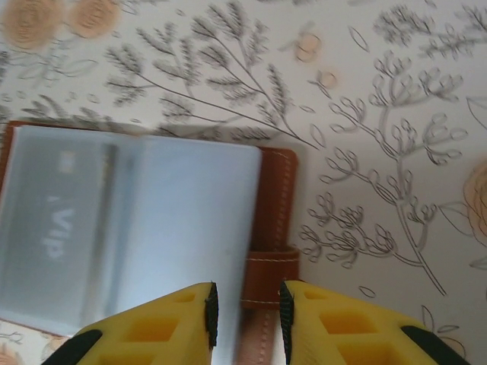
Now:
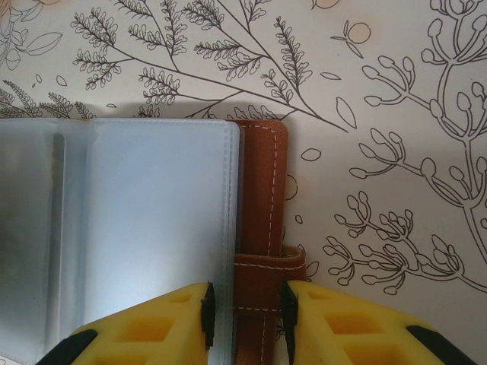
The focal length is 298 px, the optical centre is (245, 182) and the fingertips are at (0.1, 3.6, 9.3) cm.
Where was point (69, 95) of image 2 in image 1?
[99, 110]
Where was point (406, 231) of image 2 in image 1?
[358, 221]
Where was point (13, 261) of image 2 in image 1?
[59, 247]
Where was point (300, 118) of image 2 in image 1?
[284, 138]
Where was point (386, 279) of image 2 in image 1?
[344, 257]
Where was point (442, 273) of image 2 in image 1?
[382, 251]
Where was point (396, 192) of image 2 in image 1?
[351, 193]
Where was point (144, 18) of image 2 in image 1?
[166, 55]
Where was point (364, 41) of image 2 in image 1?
[331, 86]
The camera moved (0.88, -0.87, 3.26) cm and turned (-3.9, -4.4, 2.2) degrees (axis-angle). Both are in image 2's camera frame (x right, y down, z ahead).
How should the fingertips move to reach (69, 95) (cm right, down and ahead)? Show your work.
In image 1: (99, 110)
Lens distortion: small
With the camera's turn undone = (99, 110) rotated by (3.9, 4.4, -2.2) degrees = (121, 96)
Disparity in x = 121 − 69 = 52 px
Pixels from centre = 121 − 245 = -124 px
Depth = (focal length × move right − pixels from centre × move ahead) ÷ disparity = (298 × 0.88 − (-124) × 3.26) ÷ 52 = (262.24 − (-404.24)) ÷ 52 = 666.48 ÷ 52 = 12.8 cm
Right of the camera ≈ -7.7 cm
Down from the camera ≈ -3.8 cm
From the fingertips = (right, down, depth) − fingertips = (-7.7, -3.8, 12.8) − (0.1, 3.6, 9.3) = (-7.8, -7.4, 3.5) cm
Between the fingers? no
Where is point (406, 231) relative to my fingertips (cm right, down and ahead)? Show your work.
In image 1: (358, 221)
Lens distortion: small
With the camera's turn undone = (358, 221) rotated by (3.9, 4.4, -2.2) degrees = (385, 197)
Disparity in y = 197 − 231 = -34 px
Pixels from centre = 197 − 182 = 15 px
Depth = (focal length × move down − pixels from centre × move ahead) ÷ disparity = (298 × (-0.87) − 15 × 3.26) ÷ (-34) = (-259.26 − 48.9) ÷ (-34) = -308.16 ÷ (-34) = 9.1 cm
Right of the camera = (x − centre x) × depth ÷ focal length = (406 − 245) × 9.1 ÷ 298 = 4.9 cm
Down from the camera = (y − centre y) × depth ÷ focal length = (231 − 182) × 9.1 ÷ 298 = 1.5 cm
From the fingertips = (right, down, depth) − fingertips = (4.9, 1.5, 9.1) − (0.1, 3.6, 9.3) = (4.8, -2.1, -0.2) cm
Between the fingers? no
